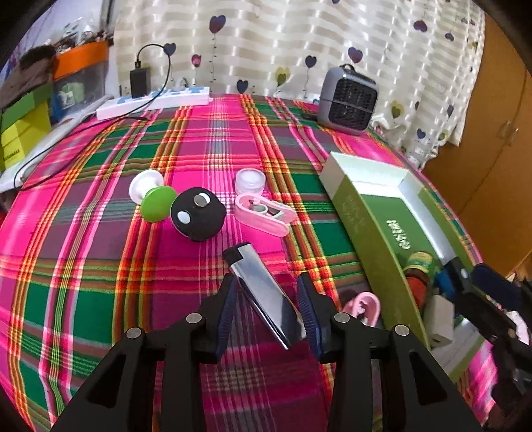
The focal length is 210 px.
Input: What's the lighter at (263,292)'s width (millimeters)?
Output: 21 millimetres
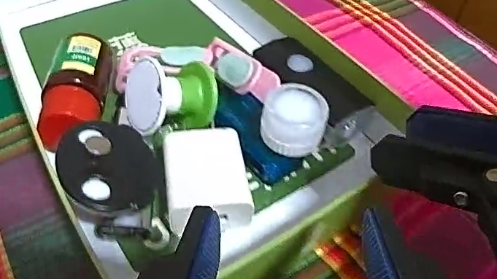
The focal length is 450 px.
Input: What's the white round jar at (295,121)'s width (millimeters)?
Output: 29 millimetres
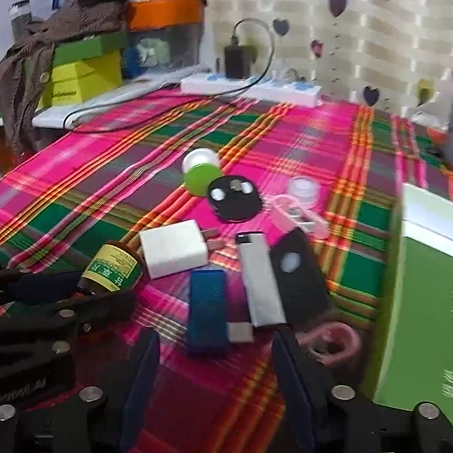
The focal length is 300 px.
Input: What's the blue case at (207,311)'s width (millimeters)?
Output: 21 millimetres
